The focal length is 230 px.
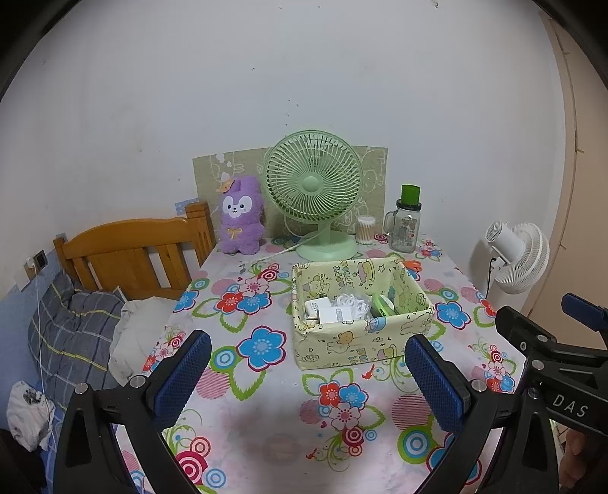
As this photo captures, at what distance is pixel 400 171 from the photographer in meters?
0.650

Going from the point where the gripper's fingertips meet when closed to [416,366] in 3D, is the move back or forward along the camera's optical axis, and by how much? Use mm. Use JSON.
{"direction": "back", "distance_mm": 37}

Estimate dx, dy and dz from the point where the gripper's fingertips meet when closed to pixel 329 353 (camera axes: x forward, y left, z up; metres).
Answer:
(0.169, -0.032, -0.084)

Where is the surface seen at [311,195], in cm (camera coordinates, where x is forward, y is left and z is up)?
(47.1, -1.1, 14.7)

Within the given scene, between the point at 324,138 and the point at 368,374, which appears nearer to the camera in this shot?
the point at 368,374

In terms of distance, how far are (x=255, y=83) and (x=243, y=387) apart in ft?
2.377

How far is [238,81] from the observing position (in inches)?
19.41

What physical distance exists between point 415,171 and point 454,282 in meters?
0.379

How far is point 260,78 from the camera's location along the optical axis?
0.494 m

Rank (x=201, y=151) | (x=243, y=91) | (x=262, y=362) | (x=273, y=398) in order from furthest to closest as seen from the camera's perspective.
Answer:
(x=201, y=151) → (x=243, y=91) → (x=262, y=362) → (x=273, y=398)

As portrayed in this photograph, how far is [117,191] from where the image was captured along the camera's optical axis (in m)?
0.620

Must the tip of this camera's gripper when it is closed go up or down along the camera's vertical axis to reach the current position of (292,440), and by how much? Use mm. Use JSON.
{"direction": "down", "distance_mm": 183}

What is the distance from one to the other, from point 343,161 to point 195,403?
0.503 metres

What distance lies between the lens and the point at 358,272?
0.414 metres

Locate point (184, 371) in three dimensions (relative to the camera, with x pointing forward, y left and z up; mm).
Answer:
(80, 50, -44)

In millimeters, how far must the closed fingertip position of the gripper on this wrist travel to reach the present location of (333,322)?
179

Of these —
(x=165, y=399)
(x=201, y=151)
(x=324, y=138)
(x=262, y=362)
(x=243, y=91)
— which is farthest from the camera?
(x=201, y=151)

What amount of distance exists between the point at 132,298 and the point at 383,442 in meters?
1.064

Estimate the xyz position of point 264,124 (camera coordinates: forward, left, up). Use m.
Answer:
(0.571, 0.119, 0.404)

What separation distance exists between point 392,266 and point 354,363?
0.192 m

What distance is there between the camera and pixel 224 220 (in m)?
0.626

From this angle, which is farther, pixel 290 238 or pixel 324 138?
pixel 290 238

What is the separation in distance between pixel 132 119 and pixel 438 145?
1.022 metres

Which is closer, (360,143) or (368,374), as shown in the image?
(368,374)

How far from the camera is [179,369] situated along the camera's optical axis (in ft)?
0.252

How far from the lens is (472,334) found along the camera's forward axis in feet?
1.136

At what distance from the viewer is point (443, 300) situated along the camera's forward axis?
0.441 m
